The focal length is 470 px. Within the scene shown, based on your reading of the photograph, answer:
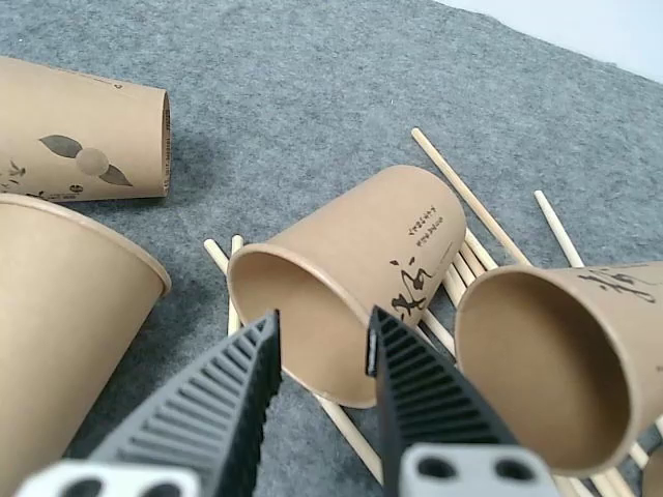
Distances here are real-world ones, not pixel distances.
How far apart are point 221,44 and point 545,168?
0.701 feet

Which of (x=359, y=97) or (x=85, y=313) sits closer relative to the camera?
(x=85, y=313)

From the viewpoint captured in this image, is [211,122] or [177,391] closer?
[177,391]

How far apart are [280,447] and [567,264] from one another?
171 millimetres

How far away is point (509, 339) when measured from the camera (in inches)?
6.53

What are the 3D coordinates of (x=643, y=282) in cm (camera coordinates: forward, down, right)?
(14.4, 1.2, 9.8)

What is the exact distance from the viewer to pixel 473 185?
26.6 centimetres

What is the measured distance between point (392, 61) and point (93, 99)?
197 millimetres

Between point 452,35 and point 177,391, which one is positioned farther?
point 452,35

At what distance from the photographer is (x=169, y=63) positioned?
286 millimetres

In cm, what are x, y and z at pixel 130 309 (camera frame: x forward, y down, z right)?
(15.0, 2.1, -6.1)

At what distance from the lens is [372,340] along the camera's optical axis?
0.11 meters

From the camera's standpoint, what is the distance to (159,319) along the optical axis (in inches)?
7.75

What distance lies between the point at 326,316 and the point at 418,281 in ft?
0.14

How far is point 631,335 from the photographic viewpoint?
0.391 ft

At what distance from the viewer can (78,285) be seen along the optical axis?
0.14 metres

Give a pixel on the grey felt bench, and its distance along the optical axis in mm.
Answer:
(311, 92), 289 mm

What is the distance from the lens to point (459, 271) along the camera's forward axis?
0.21 metres
